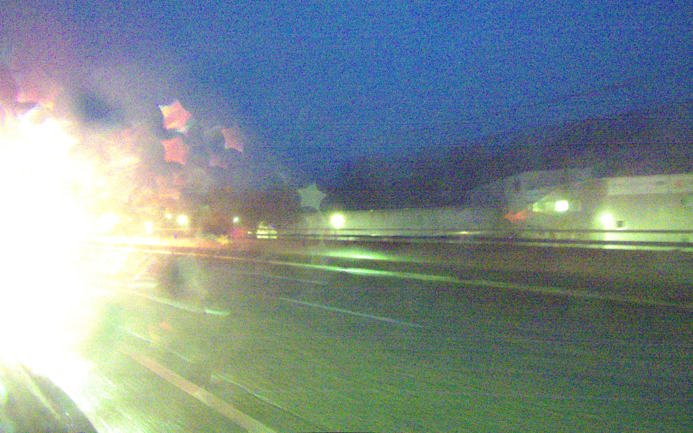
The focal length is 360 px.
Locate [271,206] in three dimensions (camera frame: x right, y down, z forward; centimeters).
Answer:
(-997, -116, 5141)

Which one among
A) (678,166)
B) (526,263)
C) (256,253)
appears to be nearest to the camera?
(526,263)

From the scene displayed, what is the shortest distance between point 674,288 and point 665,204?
37.5 meters

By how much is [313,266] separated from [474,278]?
4.86 metres

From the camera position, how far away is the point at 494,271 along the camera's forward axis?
7.68 m

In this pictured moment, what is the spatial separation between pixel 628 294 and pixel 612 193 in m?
35.6

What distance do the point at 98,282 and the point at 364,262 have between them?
695 centimetres

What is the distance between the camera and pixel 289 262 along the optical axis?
1182 cm

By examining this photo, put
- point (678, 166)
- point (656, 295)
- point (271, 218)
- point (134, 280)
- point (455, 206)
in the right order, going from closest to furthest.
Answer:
point (656, 295) < point (134, 280) < point (678, 166) < point (271, 218) < point (455, 206)

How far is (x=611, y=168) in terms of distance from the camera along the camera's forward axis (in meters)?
34.6

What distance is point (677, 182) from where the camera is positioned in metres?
33.5

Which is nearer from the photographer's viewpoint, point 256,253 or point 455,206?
point 256,253

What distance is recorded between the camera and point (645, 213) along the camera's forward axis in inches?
1340

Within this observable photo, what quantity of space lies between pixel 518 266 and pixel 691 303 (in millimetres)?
2583

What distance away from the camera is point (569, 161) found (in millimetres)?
37215

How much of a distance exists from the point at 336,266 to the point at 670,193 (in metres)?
38.7

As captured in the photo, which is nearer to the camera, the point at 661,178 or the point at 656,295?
the point at 656,295

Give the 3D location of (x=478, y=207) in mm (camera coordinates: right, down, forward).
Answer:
(26679, -1417, 70177)

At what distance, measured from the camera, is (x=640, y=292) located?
608 cm

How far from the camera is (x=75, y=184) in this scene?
28862 mm

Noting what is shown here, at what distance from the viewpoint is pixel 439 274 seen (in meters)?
8.39

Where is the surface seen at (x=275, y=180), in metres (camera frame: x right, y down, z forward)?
(-9.65, -4.93, 53.35)

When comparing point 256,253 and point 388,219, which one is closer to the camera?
point 256,253
